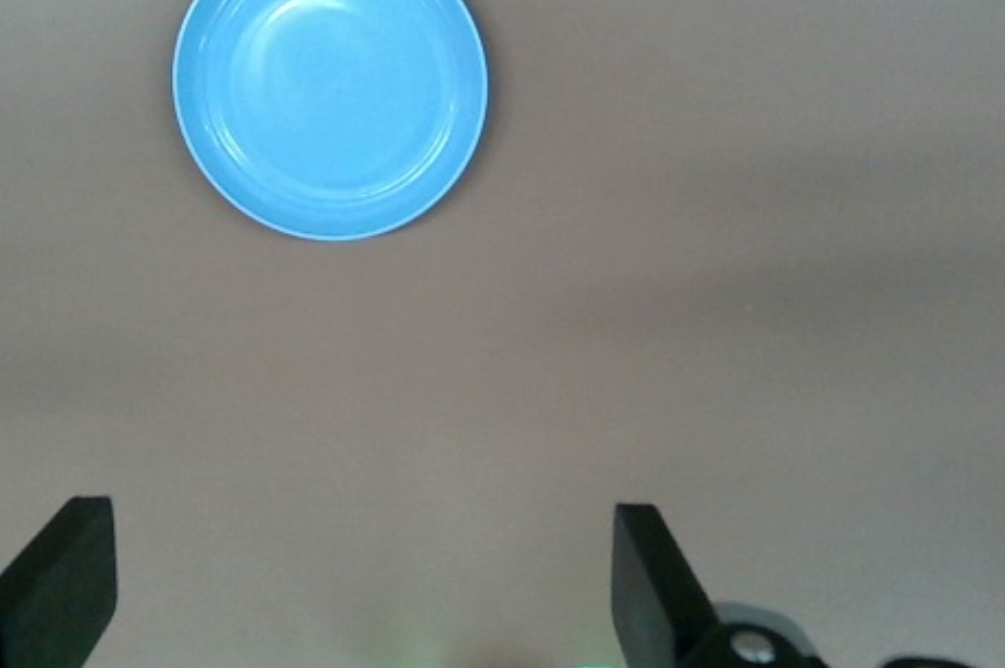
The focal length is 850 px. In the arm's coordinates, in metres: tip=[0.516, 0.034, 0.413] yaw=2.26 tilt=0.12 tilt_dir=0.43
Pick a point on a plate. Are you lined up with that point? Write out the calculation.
Plate: at (330, 77)
Spot straight below the gripper: (423, 158)
Offset right in the picture ≈ -0.060 m
Offset up in the picture ≈ 0.055 m
Picture right, in the arm's axes = (cos(yaw), sin(yaw)) = (cos(2.26), sin(2.26)) = (-0.636, 0.772)
Picture up, in the arm's axes = (-sin(yaw), cos(yaw)) = (-0.772, -0.636)
Move = offset right × picture right + offset up × picture up = -0.060 × (-0.636, 0.772) + 0.055 × (-0.772, -0.636) = (-0.004, -0.081) m
New position = tip + move = (0.516, 0.034) + (-0.004, -0.081) = (0.512, -0.047) m
Length of the move = √((-0.004)² + (-0.081)²) = 0.081 m
Lined up (within 0.02 m)? 0.081 ≥ 0.02, so no
